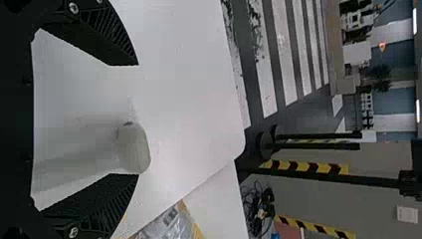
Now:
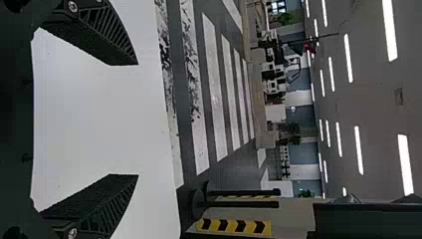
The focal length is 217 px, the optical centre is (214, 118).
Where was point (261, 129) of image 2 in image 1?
[337, 73]
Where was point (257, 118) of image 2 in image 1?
[332, 59]
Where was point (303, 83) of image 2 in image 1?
[400, 11]
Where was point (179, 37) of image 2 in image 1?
out of view
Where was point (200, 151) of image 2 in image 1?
[266, 95]
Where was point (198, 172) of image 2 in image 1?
[265, 115]
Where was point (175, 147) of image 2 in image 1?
[240, 88]
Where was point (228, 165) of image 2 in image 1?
[298, 111]
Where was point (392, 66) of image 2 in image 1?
out of view
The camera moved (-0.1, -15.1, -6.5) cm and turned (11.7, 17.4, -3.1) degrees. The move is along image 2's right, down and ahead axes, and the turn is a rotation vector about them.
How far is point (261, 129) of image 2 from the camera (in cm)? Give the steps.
Same point in image 1: (337, 73)
Lens distortion: small
Without the rotation = (337, 73) rotated by (-11.7, -17.4, 3.1) degrees = (260, 125)
Shift in y = 125 - 129 = -4 px, too small to triangulate
Depth ≈ 699.5 cm
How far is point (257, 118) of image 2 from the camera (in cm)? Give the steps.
Same point in image 1: (332, 59)
Lens distortion: small
Without the rotation = (332, 59) rotated by (-11.7, -17.4, 3.1) degrees = (256, 113)
Shift in y = 113 - 118 = -5 px, too small to triangulate
Depth ≈ 686.3 cm
